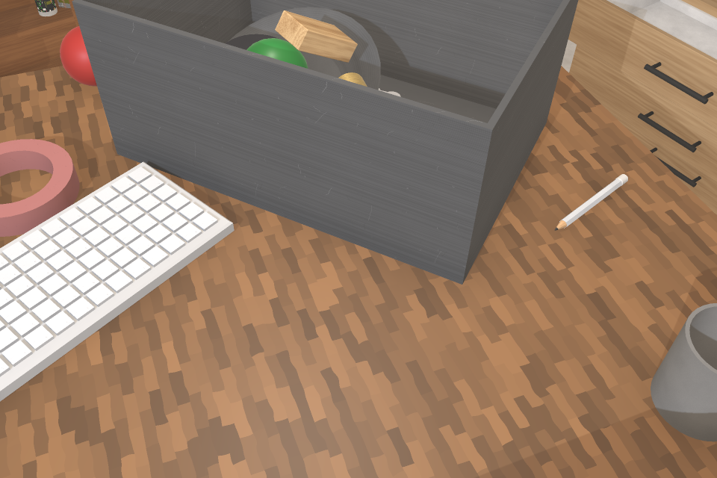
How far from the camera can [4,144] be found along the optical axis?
2.312ft

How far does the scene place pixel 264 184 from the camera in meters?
0.66

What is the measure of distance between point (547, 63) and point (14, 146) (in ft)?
1.70

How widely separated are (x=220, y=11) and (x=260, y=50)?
0.20 meters

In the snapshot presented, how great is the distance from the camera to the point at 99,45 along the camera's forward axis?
2.077 ft

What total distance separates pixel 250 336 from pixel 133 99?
25.5 cm

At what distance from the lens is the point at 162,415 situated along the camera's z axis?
1.740 ft

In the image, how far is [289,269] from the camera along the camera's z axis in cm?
63.1

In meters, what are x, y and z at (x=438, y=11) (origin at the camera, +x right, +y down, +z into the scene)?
(0.084, -0.239, 0.747)

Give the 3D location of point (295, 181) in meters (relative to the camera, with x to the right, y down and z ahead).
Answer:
(-0.056, -0.051, 0.634)

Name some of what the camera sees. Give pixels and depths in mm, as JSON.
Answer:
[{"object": "block", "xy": [315, 36], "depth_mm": 655}]

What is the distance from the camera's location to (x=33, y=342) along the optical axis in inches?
21.76

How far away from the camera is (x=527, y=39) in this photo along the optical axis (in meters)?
0.72

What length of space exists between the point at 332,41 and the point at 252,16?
237mm

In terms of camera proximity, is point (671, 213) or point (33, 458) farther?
point (671, 213)

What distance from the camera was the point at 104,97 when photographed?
2.232ft

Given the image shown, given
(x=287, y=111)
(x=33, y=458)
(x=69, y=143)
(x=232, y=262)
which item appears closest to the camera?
(x=33, y=458)
